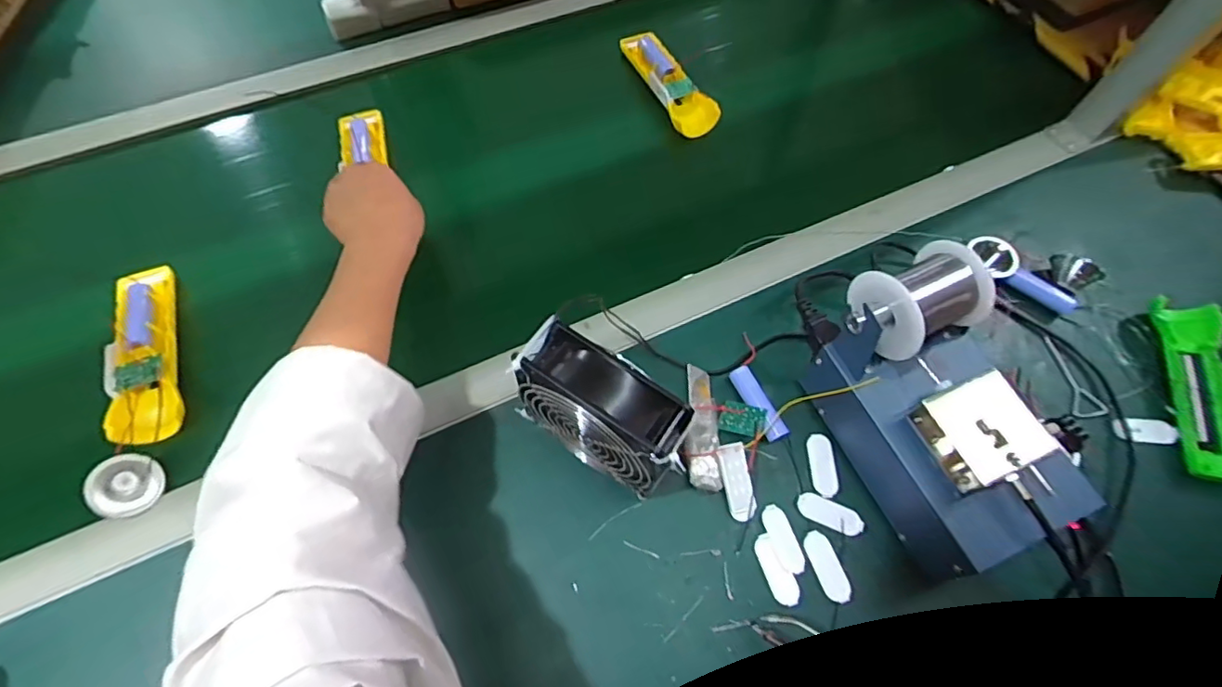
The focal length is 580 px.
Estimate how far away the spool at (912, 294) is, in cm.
41.7
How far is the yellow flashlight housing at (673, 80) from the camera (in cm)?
66.9
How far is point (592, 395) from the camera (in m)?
0.398
